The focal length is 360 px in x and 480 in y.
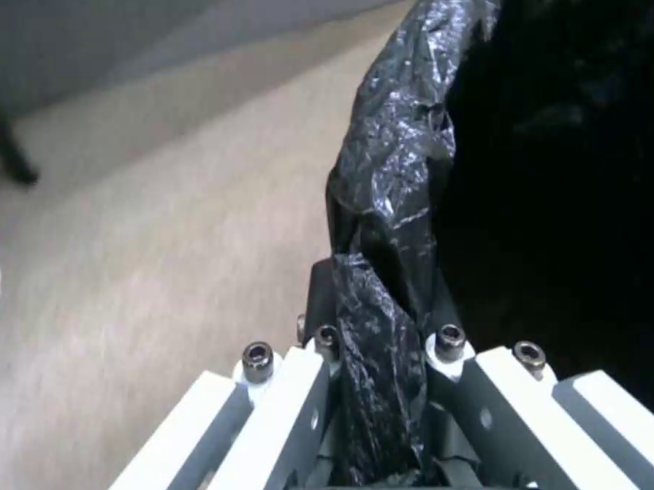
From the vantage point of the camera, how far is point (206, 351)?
355 millimetres

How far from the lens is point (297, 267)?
16.10 inches

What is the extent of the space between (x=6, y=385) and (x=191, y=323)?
6.23 inches

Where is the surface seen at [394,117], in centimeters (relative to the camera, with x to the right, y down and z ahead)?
(2.1, -2.9, 11.0)

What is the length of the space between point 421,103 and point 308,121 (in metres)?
0.459

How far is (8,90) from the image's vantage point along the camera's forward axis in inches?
19.50

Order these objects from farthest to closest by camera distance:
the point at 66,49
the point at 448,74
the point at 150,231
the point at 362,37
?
1. the point at 362,37
2. the point at 66,49
3. the point at 150,231
4. the point at 448,74

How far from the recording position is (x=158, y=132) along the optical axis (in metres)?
0.506

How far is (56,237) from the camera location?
1.339 feet

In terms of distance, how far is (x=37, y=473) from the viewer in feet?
0.969

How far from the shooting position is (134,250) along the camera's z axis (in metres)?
0.407

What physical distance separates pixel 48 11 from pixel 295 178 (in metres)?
0.355

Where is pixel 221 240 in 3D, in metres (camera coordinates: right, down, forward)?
(-0.123, -0.004, 0.423)

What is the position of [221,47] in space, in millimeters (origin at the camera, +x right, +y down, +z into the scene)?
(-178, -249, 609)

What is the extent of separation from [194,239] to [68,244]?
13.4cm

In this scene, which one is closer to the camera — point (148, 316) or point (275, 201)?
point (148, 316)

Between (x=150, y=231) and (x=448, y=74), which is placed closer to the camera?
(x=448, y=74)

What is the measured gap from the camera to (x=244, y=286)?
39.2cm

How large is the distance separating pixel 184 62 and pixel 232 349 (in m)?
0.404

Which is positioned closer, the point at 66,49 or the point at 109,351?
the point at 109,351

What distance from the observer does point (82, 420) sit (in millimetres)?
318

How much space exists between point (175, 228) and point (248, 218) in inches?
3.32

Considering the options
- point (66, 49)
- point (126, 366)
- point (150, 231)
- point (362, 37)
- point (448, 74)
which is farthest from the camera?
point (362, 37)
